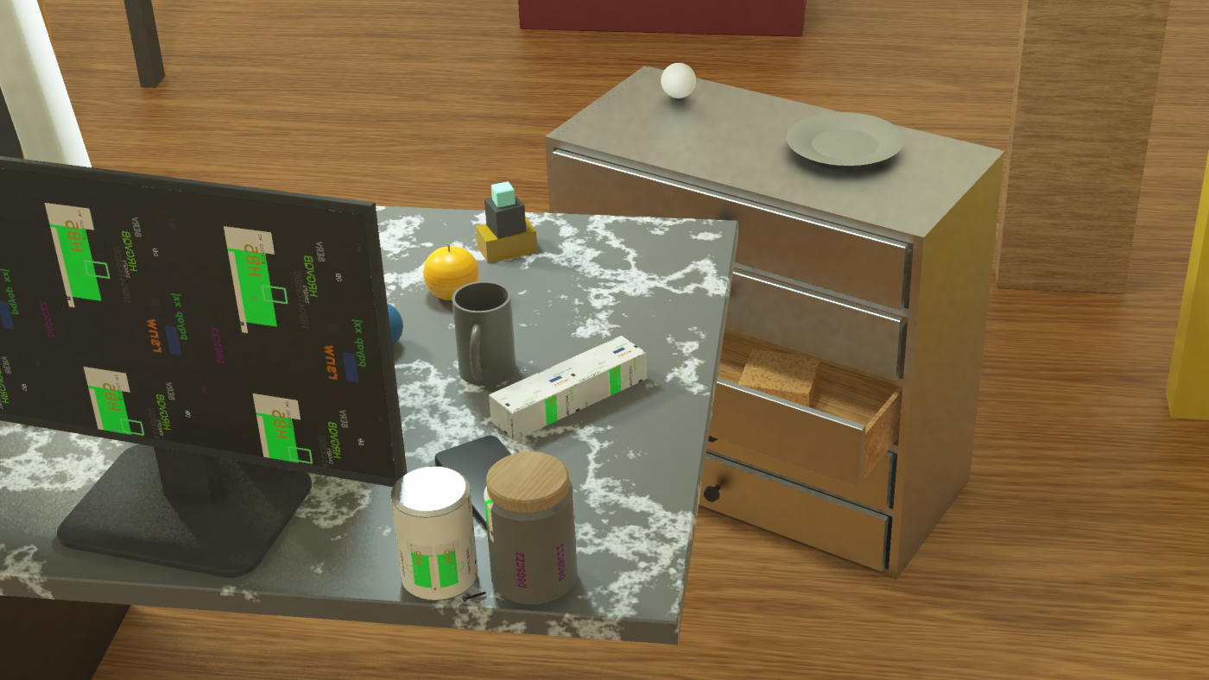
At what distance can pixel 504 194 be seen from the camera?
2.152 m

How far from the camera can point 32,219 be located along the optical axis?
5.350 feet

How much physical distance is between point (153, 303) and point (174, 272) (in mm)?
48

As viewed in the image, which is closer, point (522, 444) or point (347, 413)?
point (347, 413)

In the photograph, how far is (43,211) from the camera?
1.621 metres

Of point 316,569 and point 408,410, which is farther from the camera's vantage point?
point 408,410

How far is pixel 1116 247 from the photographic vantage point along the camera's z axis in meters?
3.432

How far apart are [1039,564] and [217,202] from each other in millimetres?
1715

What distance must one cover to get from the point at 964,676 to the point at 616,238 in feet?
2.989

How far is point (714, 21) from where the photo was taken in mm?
4589

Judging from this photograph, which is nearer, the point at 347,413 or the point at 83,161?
the point at 347,413

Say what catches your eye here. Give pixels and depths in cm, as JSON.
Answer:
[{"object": "cube", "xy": [505, 218], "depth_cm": 216.3}, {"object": "jar", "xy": [531, 528], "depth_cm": 159.9}]

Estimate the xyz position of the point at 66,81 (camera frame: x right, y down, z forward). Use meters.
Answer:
(-1.383, -0.664, 4.495)

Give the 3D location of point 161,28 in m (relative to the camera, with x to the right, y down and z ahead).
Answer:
(-1.207, -0.850, 4.766)

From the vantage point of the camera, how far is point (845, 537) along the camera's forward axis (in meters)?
2.805

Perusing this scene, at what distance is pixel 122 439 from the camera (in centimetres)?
175.7

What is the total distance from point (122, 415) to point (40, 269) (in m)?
0.170

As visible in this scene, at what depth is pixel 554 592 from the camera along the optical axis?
5.408 feet
